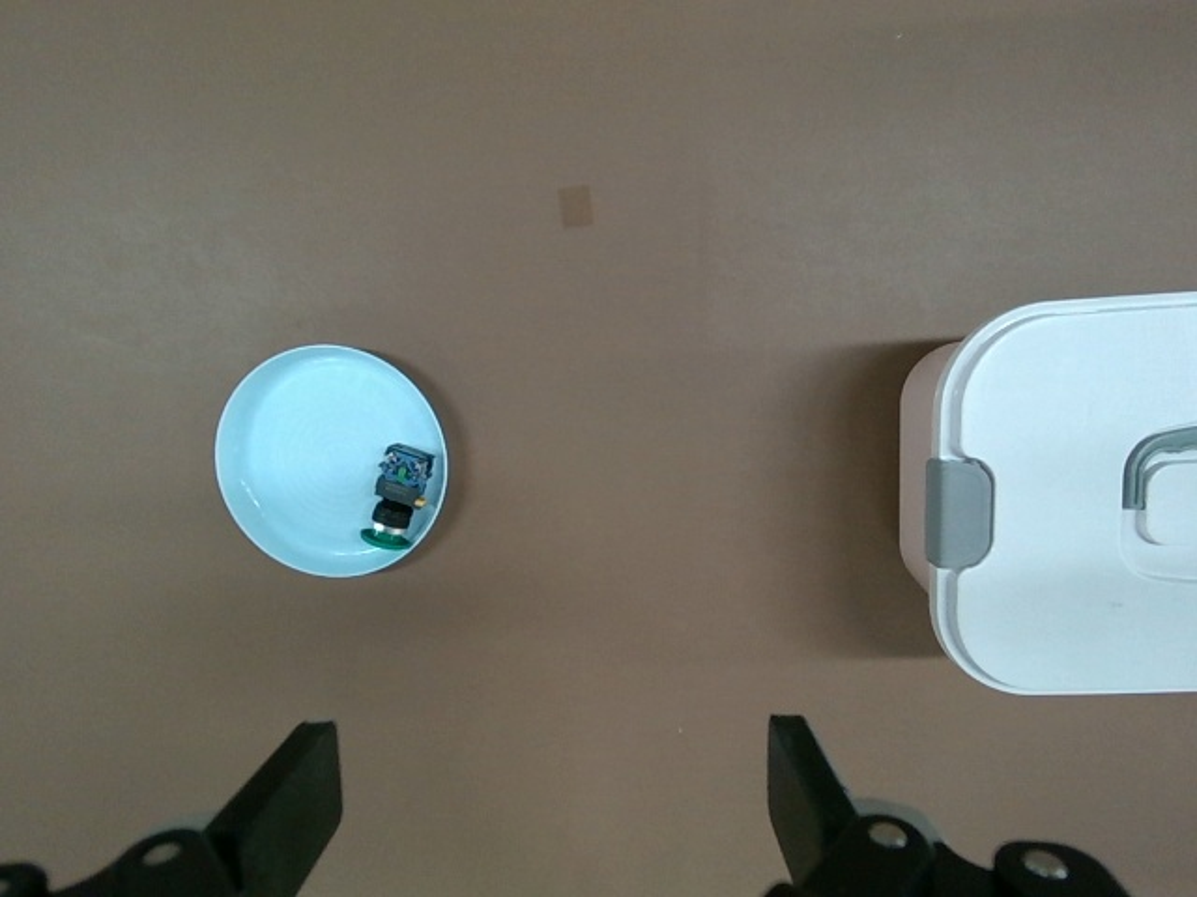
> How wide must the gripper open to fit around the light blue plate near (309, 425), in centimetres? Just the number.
18.5
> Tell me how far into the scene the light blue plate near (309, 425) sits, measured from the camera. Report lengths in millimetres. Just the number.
580
